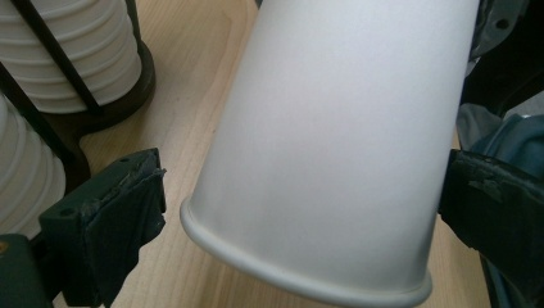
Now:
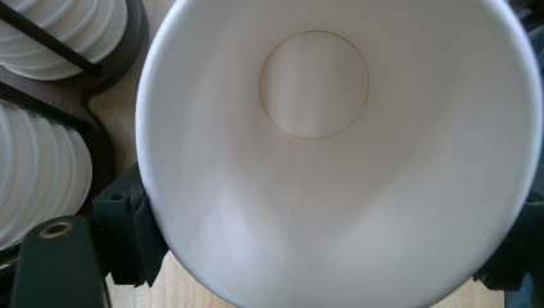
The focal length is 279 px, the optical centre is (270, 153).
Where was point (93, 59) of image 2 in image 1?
[99, 101]
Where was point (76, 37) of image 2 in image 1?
[93, 76]
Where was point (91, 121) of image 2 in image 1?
[78, 154]
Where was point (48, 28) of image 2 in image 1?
[74, 61]
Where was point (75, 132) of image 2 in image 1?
[58, 159]
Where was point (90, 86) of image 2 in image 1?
[87, 124]
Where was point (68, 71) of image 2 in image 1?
[72, 107]
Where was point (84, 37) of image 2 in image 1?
[99, 79]
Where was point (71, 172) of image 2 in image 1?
[41, 191]
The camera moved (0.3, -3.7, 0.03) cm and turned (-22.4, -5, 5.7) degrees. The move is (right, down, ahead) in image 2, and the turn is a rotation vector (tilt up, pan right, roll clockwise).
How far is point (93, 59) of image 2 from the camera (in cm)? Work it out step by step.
Same point in image 1: (99, 101)
Lens distortion: small
With the camera's turn undone = (99, 101) rotated by (22.4, 5, -5.7) degrees = (98, -2)
Parallax in y = -2 - 59 = -61 px
Pixels from centre = -2 - 153 = -155 px
Depth = (focal length * move down - pixels from centre * move ahead) / parallax = (279 * (-3.7) - (-155) * 0.03) / (-61) = (-1032.3 - (-4.65)) / (-61) = -1027.65 / (-61) = 16.8 cm
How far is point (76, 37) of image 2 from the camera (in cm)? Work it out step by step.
Same point in image 1: (93, 76)
Lens distortion: small
With the camera's turn undone = (93, 76) rotated by (22.4, 5, -5.7) degrees = (82, -33)
Parallax in y = -33 - 37 = -70 px
Pixels from centre = -33 - 153 = -186 px
Depth = (focal length * move down - pixels from centre * move ahead) / parallax = (279 * (-3.7) - (-186) * 0.03) / (-70) = (-1032.3 - (-5.58)) / (-70) = -1026.72 / (-70) = 14.7 cm
